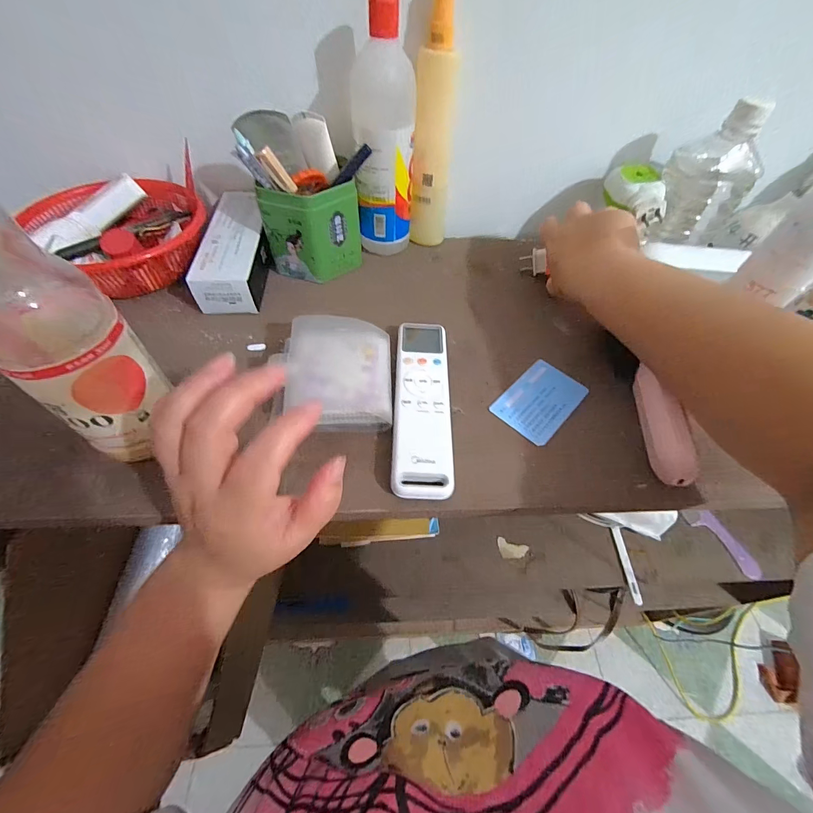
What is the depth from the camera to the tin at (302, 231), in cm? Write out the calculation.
Opposite edges: (263, 229), (359, 229)
True span across the view ~ 10.1 cm
Span in the image = 359 - 263 = 96 px
Focal length ~ 360 px
Distance = focal length * true span / span in the image = 360 * 10.1 / 96 = 37.9 cm
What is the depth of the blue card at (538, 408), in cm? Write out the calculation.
Opposite edges: (561, 371), (513, 429)
True span across the view ~ 6.8 cm
Span in the image = sqrt((561 - 513)**2 + (429 - 371)**2) = 75 px
Distance = focal length * true span / span in the image = 360 * 6.8 / 75 = 32.6 cm
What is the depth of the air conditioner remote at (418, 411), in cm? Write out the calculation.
Opposite edges: (423, 324), (422, 499)
True span across the view ~ 14.8 cm
Span in the image = sqrt((423 - 422)**2 + (499 - 324)**2) = 175 px
Distance = focal length * true span / span in the image = 360 * 14.8 / 175 = 30.4 cm
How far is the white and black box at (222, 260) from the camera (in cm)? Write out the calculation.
Opposite edges: (227, 191), (227, 314)
True span across the view ~ 13.1 cm
Span in the image = 314 - 191 = 123 px
Distance = focal length * true span / span in the image = 360 * 13.1 / 123 = 38.3 cm
